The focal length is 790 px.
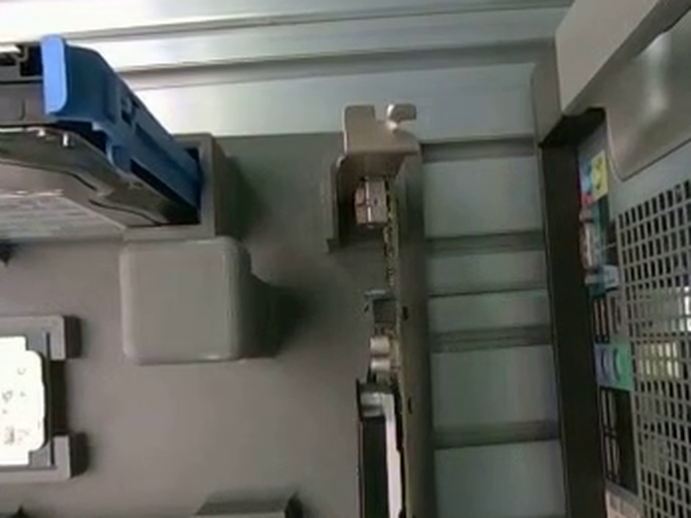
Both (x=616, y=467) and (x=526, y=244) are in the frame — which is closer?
(x=616, y=467)

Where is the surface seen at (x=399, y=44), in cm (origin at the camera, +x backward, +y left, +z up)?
(-33.6, -2.3, 8.9)

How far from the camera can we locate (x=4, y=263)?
324mm

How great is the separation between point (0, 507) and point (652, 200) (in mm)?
271

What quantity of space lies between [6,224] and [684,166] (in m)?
0.214

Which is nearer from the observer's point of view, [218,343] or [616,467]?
[218,343]

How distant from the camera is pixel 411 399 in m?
0.313

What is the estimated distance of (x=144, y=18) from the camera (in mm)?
343

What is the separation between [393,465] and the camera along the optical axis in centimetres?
23.8

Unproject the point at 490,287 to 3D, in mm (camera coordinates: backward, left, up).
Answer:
(-325, -61, -12)

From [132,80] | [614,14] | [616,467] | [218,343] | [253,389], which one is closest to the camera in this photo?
[218,343]

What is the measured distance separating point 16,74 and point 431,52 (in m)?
0.196

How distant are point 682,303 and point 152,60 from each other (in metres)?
0.235

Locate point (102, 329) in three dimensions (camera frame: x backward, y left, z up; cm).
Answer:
(-32.2, 9.9, -2.9)

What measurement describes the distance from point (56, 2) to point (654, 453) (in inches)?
11.67

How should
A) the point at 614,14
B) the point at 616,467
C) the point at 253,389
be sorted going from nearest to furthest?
the point at 614,14
the point at 616,467
the point at 253,389

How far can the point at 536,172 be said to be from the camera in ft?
1.077

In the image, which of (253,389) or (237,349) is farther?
(253,389)

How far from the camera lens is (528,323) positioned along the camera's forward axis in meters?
0.322

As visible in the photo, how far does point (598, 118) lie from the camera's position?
278 millimetres

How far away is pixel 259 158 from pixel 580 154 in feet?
0.420

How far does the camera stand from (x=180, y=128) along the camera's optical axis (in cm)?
33.7

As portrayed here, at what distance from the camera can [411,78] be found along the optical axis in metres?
0.335
